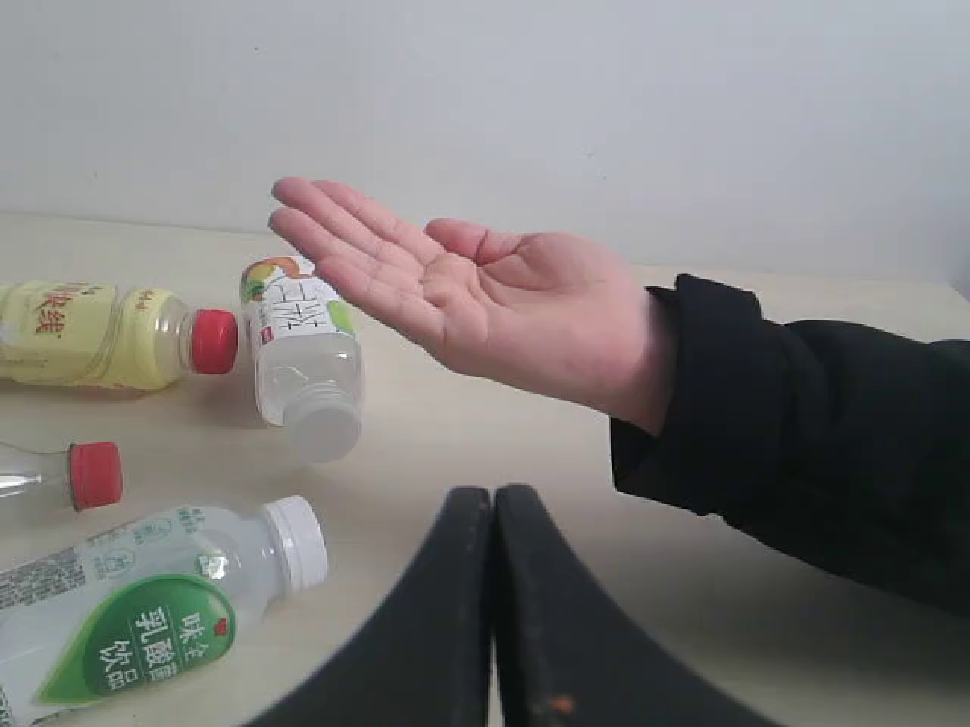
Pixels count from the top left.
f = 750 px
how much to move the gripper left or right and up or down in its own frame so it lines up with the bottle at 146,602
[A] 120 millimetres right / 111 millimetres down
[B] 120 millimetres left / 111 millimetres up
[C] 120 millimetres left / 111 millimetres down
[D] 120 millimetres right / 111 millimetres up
C
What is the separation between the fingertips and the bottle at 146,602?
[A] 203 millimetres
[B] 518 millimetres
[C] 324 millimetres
A
